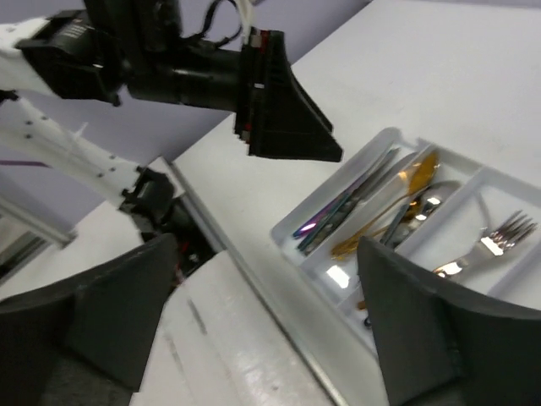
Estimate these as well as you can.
Left or right of the gripper: the gold spoon located at (x=423, y=172)?
right
Along the viewing direction, how far away is the gold spoon located at (x=423, y=172) (inches)? Digits only.
17.8
